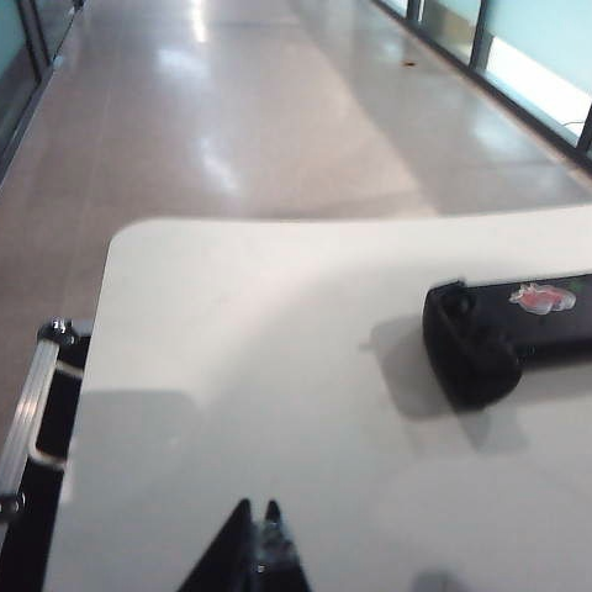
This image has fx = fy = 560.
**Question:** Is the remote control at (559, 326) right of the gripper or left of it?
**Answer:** Right, that's it.

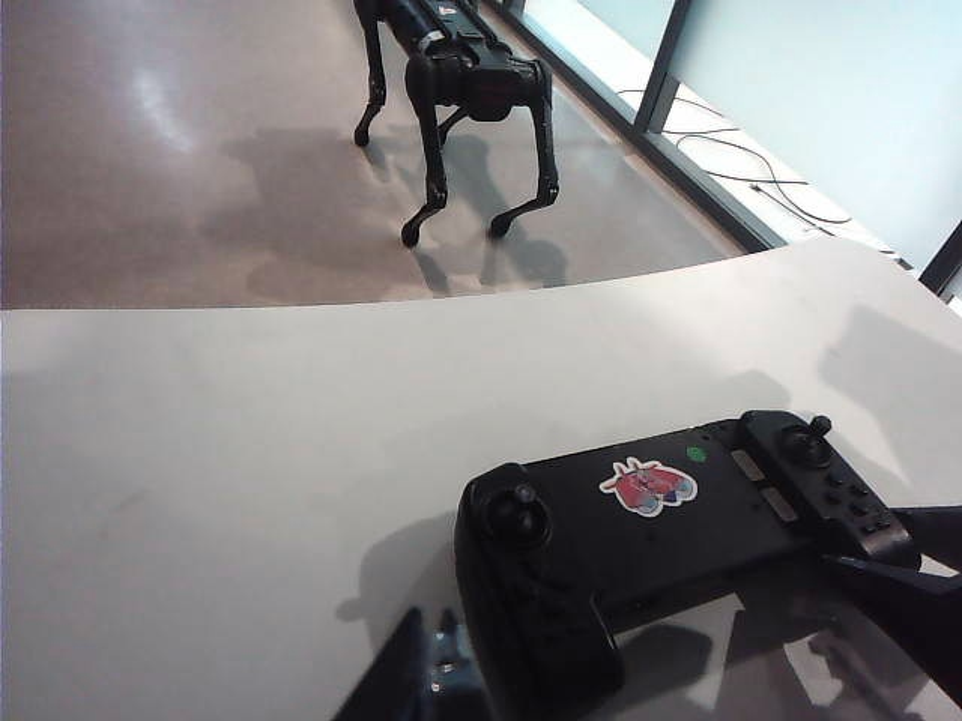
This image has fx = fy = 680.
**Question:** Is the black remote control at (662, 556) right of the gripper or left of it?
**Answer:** Right, that's it.

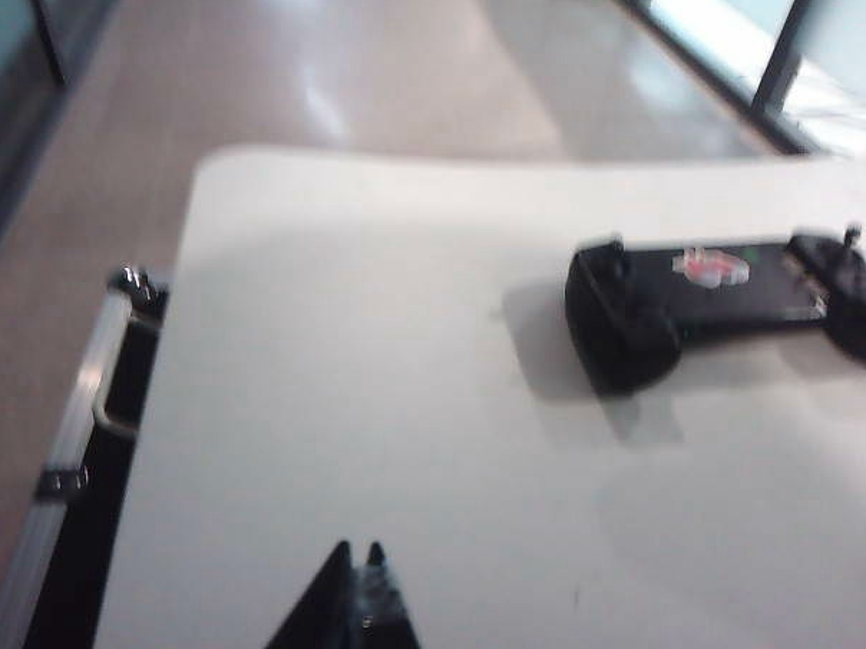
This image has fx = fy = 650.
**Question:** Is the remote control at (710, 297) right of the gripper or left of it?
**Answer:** Right, that's it.

